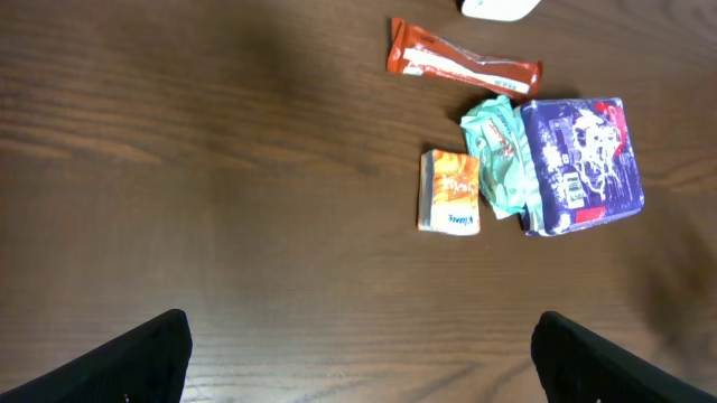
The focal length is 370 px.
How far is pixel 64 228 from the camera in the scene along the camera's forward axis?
0.843 ft

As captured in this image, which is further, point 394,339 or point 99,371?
point 394,339

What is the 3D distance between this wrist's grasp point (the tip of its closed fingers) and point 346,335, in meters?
0.231

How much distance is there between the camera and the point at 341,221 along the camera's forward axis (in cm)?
32.3

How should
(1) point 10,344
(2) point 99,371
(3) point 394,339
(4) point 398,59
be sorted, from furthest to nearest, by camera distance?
(4) point 398,59 > (3) point 394,339 > (1) point 10,344 > (2) point 99,371

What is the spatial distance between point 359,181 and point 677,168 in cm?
44.5

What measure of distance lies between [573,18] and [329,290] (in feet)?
1.457

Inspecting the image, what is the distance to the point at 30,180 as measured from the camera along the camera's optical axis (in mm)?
254

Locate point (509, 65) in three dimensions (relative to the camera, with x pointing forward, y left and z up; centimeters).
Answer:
(37.6, -15.2, 14.2)

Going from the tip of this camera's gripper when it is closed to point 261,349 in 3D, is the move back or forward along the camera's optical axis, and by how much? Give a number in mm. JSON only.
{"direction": "forward", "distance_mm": 194}

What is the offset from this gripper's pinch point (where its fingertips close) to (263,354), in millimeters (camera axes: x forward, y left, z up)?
(193, 77, -88)

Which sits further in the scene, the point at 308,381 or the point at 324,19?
the point at 324,19

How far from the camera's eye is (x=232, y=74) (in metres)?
0.309

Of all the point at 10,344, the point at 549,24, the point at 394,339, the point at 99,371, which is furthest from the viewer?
the point at 549,24

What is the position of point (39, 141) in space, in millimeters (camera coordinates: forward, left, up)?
(259, 232, 44)

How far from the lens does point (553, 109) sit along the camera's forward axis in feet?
1.137

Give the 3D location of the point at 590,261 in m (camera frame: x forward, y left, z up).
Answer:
(0.409, -0.259, -0.067)

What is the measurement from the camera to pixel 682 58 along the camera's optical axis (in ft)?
1.677

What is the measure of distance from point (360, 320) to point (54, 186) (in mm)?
254

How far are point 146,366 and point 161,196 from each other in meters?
0.233

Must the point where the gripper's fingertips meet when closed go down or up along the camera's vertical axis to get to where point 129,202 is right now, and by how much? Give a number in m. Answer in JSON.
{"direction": "up", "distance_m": 0.034}

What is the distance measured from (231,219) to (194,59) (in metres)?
0.137

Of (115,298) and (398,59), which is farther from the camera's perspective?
(398,59)

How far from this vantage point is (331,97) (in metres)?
0.335

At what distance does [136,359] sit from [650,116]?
60.1 centimetres

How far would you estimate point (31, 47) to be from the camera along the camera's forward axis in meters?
0.265

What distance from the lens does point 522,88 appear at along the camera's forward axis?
1.248ft
